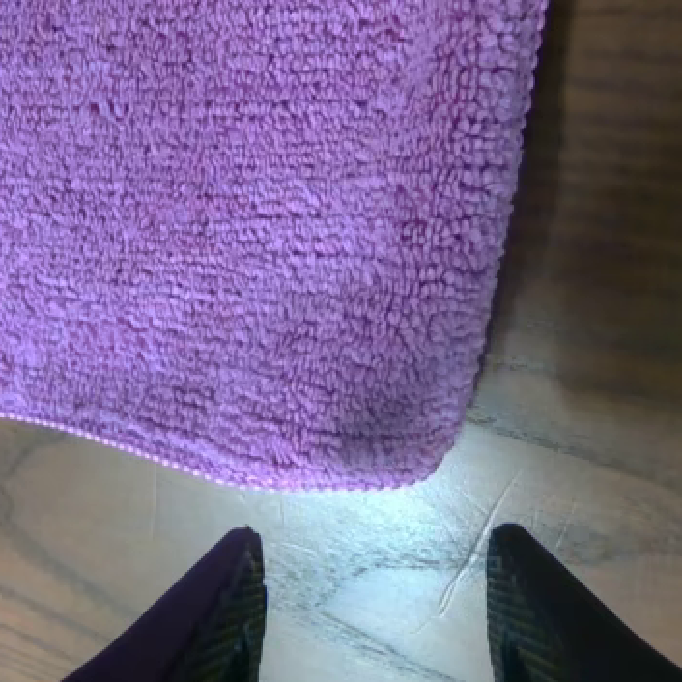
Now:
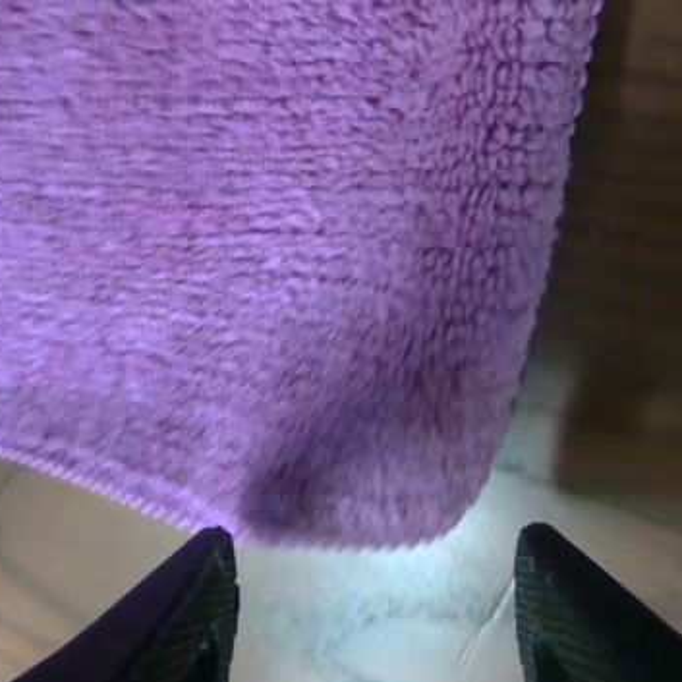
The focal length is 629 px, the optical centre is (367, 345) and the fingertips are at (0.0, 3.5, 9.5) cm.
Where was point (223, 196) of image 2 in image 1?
[232, 186]
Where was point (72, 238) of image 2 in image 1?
[95, 227]
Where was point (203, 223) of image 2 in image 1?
[214, 210]
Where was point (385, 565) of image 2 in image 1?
[371, 516]
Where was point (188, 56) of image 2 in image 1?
[202, 67]
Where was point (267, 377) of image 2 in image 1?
[271, 340]
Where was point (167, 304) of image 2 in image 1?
[181, 283]
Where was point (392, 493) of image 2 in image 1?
[378, 433]
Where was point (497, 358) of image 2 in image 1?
[464, 312]
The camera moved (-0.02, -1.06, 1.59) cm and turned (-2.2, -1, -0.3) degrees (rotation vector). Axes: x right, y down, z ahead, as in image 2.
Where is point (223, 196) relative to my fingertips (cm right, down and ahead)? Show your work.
In image 1: (232, 186)
Lens distortion: small
Corrected for the turn = (232, 186) rotated by (2.2, 1, 0.3) degrees = (243, 160)
Disparity in y = 160 - 196 = -36 px
Pixels from centre = 160 - 345 = -185 px
Depth = (focal length × move down - pixels from centre × move ahead) / disparity = (629 × (-1.06) - (-185) × 1.59) / (-36) = (-666.74 - (-294.15)) / (-36) = -372.59 / (-36) = 10.3 cm
Right of the camera = (x - centre x) × depth / focal length = (223 - 367) × 10.3 / 629 = -2.4 cm
Down from the camera = (y - centre y) × depth / focal length = (196 - 345) × 10.3 / 629 = -2.4 cm
Offset = (right, down, depth) - fingertips = (-2.4, -2.4, 10.3) - (0.0, 3.5, 9.5) = (-2.4, -5.9, 0.8) cm
Would the fingertips close on that exact spot? no
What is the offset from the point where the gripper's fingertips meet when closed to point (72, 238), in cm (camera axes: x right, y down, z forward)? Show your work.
In image 1: (95, 227)
Lens distortion: small
Corrected for the turn = (95, 227) rotated by (2.2, 1, 0.3) degrees = (107, 201)
Disparity in y = 201 - 238 = -37 px
Pixels from centre = 201 - 345 = -144 px
Depth = (focal length × move down - pixels from centre × move ahead) / disparity = (629 × (-1.06) - (-144) × 1.59) / (-37) = (-666.74 - (-228.96)) / (-37) = -437.78 / (-37) = 11.8 cm
Right of the camera = (x - centre x) × depth / focal length = (72 - 367) × 11.8 / 629 = -5.5 cm
Down from the camera = (y - centre y) × depth / focal length = (238 - 345) × 11.8 / 629 = -2.0 cm
Offset = (right, down, depth) - fingertips = (-5.5, -2.0, 11.8) - (0.0, 3.5, 9.5) = (-5.5, -5.5, 2.3) cm
Would the fingertips close on that exact spot? no
